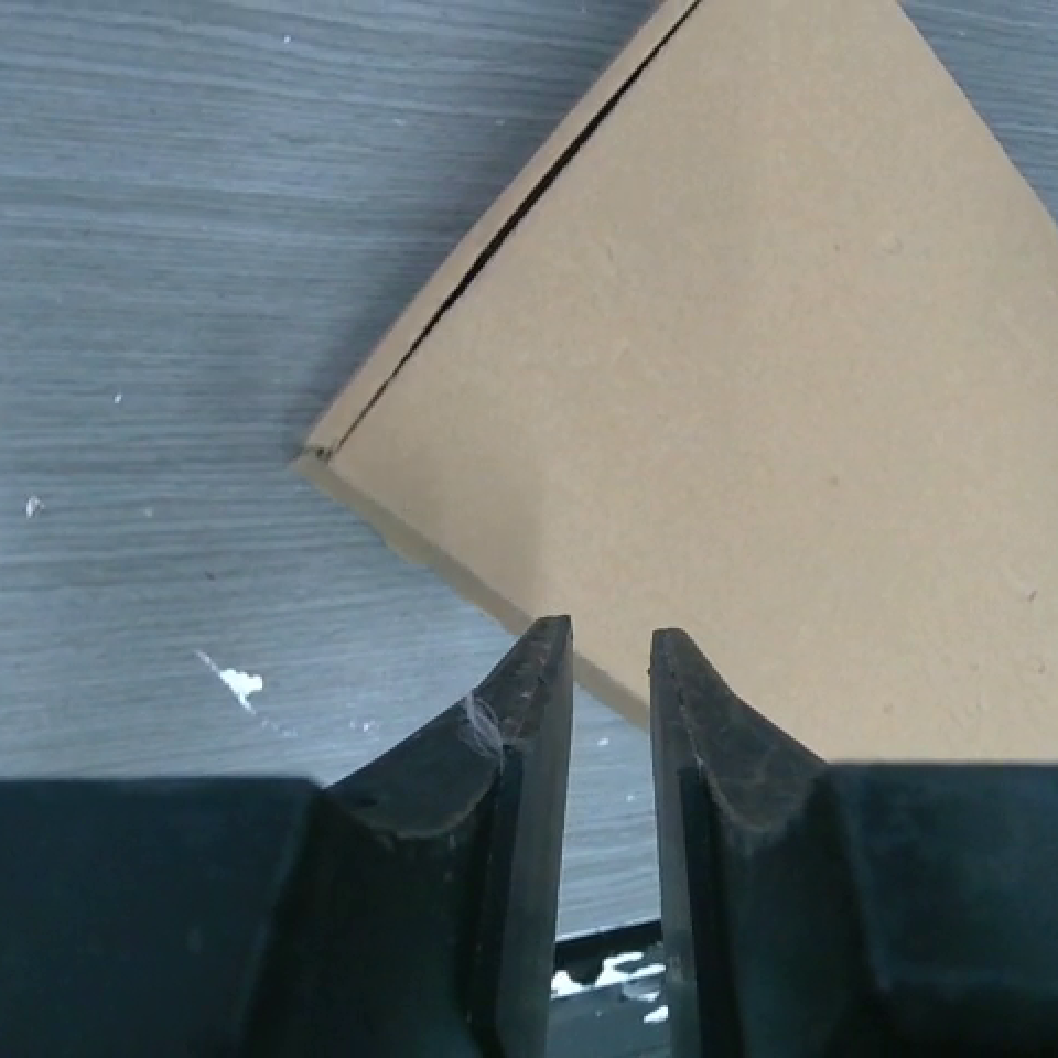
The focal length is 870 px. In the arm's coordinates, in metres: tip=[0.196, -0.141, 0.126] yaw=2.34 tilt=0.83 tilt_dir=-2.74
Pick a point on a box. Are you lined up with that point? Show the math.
Box: pixel (770, 375)
Spot straight below the gripper: (513, 576)
Error right in the image ~ 0.067 m
Error up in the image ~ 0.049 m
Image right, in the arm's axes = (cos(yaw), sin(yaw)) = (cos(2.34), sin(2.34)) = (-0.696, 0.718)
Image up, in the arm's axes = (-sin(yaw), cos(yaw)) = (-0.718, -0.696)
Move = error right * image right + error up * image up = 0.067 * (-0.696, 0.718) + 0.049 * (-0.718, -0.696) = (-0.082, 0.014) m
Goal = tip + move = (0.196, -0.141) + (-0.082, 0.014) = (0.114, -0.127) m
Length of the move = sqrt((-0.082)**2 + 0.014**2) = 0.083 m
Lined up (within 0.02 m)? 0.083 >= 0.02, so no
